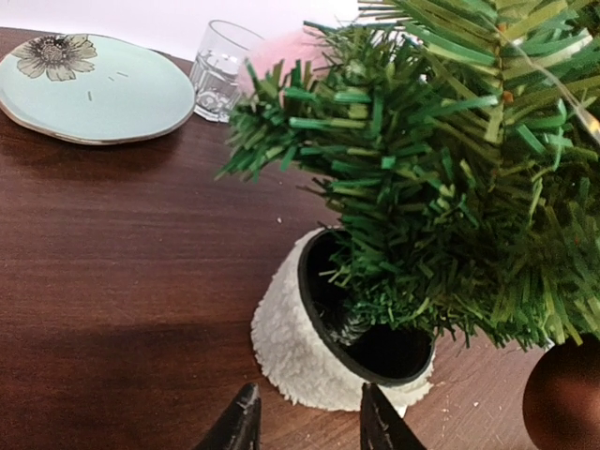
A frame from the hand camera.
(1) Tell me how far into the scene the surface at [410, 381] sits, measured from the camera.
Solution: 14.1 centimetres
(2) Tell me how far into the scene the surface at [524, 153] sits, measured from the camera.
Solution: 6.1 centimetres
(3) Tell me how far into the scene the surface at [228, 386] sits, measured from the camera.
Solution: 15.6 centimetres
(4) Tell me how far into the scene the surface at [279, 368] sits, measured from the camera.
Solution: 15.8 centimetres
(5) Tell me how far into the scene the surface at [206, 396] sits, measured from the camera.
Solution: 14.6 centimetres
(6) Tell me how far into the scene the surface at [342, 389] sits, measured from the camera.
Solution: 13.7 centimetres
